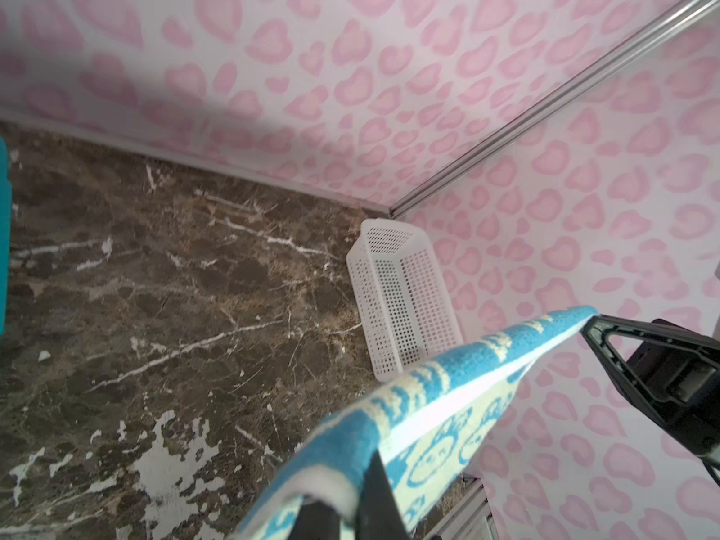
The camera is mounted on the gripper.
The range from the camera to pixel (413, 441) is 112mm.
Along the camera's viewing axis, pixel (634, 393) is 233mm out.
The actual distance between pixel (634, 393) and pixel (559, 87) is close to 673mm.
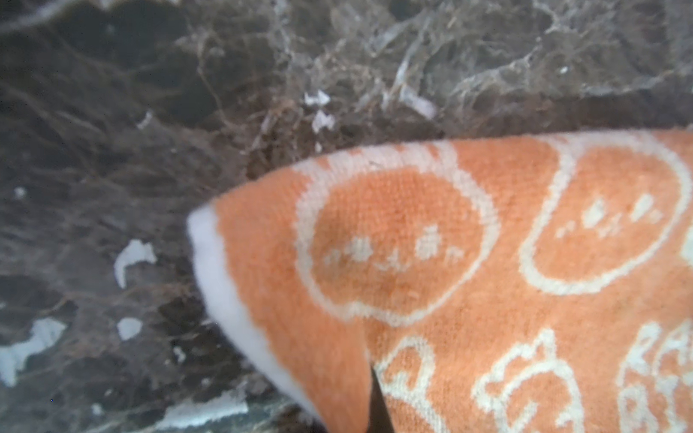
The range from the camera to pixel (77, 428) is 81mm.
Along the camera's viewing axis, pixel (58, 132) is 61mm out.
The actual distance between pixel (58, 132) and pixel (203, 404) is close to 77mm.
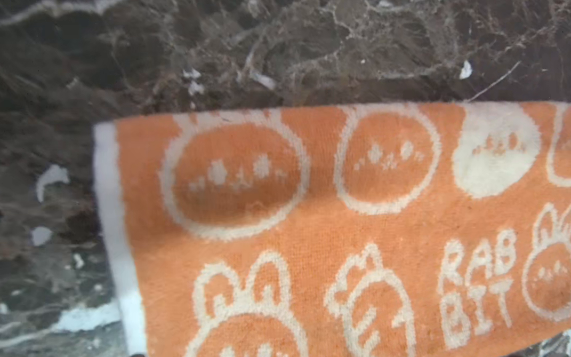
The range from the camera to pixel (154, 56) is 133mm.
Along the camera's viewing axis, pixel (42, 135) is 129mm out.
The actual distance between pixel (16, 306) and pixel (331, 120) is close to 127mm.
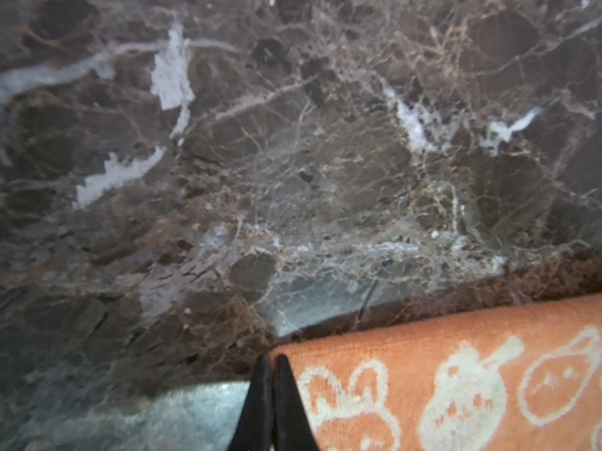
The range from the camera to pixel (29, 233) is 64mm.
Along the camera's viewing axis, pixel (545, 286) is 143mm out.
The actual distance between pixel (353, 341) and pixel (90, 399) is close to 96mm.
